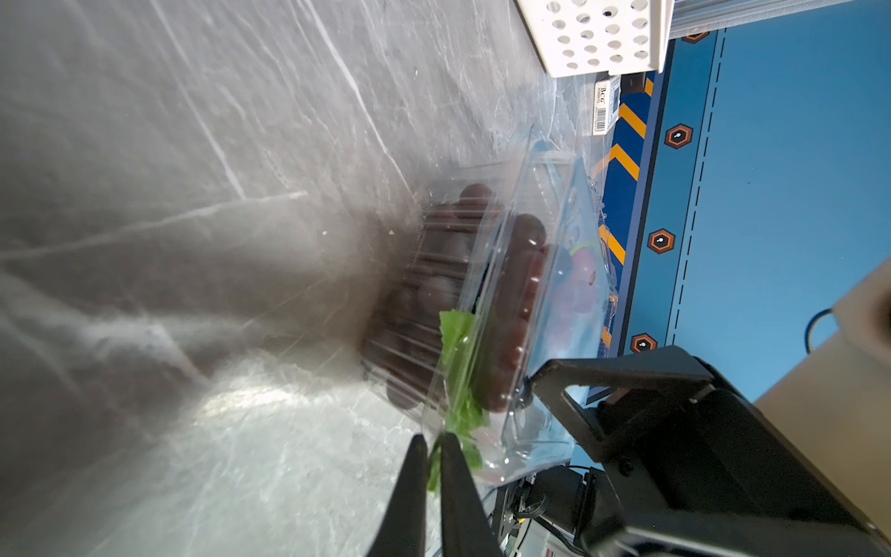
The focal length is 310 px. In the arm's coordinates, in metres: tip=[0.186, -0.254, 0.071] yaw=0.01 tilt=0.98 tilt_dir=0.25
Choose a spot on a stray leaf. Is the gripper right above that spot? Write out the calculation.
Stray leaf: at (455, 337)
Going straight down, the gripper lands at: (324, 388)
Offset right in the image ≈ 0.023 m
Offset up in the image ≈ 0.025 m
Image right, in the arm's axes = (cos(yaw), sin(yaw)) = (cos(0.01), sin(0.01)) = (1.000, 0.010)
Image up, in the arm's axes = (-sin(yaw), cos(yaw)) = (-0.010, 1.000)
Move = offset right × image right + offset up × image up = 0.023 × (1.000, 0.010) + 0.025 × (-0.010, 1.000) = (0.023, 0.025) m
New position = tip + move = (0.186, -0.254) + (0.023, 0.025) = (0.209, -0.229) m
Length of the move = √(0.023² + 0.025²) = 0.034 m
Lined up (within 0.02 m)? 0.034 ≥ 0.02, so no
